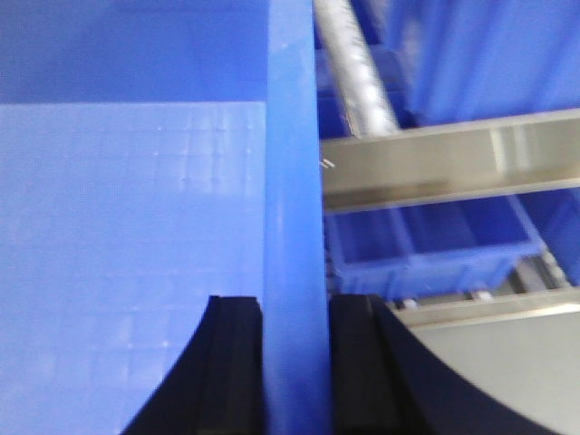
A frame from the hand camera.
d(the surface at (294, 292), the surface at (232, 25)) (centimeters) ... 23.9
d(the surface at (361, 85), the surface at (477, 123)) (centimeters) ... 11.4
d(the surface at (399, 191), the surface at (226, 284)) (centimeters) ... 23.5
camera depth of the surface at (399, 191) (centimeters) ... 45.3
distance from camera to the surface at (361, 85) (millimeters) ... 440
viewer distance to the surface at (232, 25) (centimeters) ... 29.5
